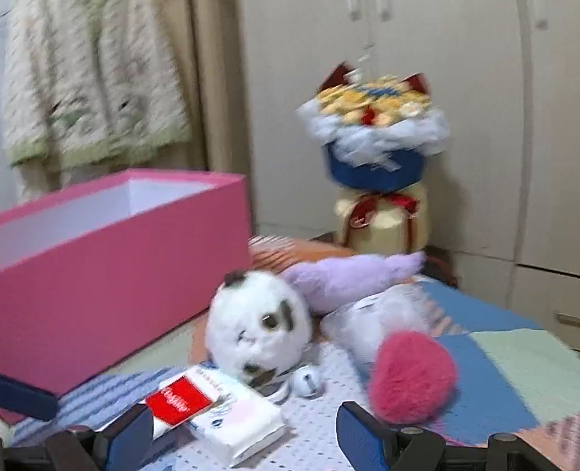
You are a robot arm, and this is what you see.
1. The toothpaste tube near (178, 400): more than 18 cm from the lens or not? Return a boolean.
True
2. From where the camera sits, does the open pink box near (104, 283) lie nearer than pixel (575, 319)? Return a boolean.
True
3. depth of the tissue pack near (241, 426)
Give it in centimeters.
22.2 cm
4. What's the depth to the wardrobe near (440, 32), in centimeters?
85.2 cm
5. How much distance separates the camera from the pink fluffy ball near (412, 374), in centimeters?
23.9 cm
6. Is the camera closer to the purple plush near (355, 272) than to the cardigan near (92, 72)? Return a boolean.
True
